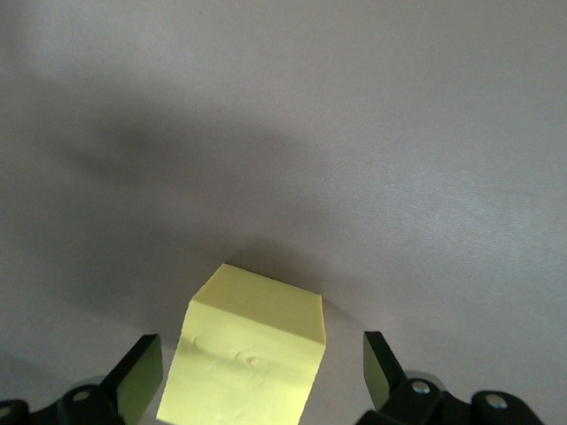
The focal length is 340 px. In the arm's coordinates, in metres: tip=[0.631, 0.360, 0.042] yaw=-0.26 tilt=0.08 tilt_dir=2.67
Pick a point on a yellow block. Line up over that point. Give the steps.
Yellow block: pixel (251, 349)
Spot straight below the gripper: (263, 338)
Error right in the image ≈ -0.003 m
Error up in the image ≈ 0.004 m
Image right, in the arm's axes = (cos(yaw), sin(yaw)) = (cos(-0.26), sin(-0.26)) = (0.966, -0.257)
Image up, in the arm's axes = (-sin(yaw), cos(yaw)) = (0.257, 0.966)
Move = error right · image right + error up · image up = -0.003 · (0.966, -0.257) + 0.004 · (0.257, 0.966) = (-0.002, 0.005) m
Goal = tip + move = (0.631, 0.360) + (-0.002, 0.005) = (0.629, 0.365) m
Length of the move = √((-0.002)² + 0.005²) = 0.005 m
Lined up before the move (within 0.02 m)? 0.005 < 0.02, so yes
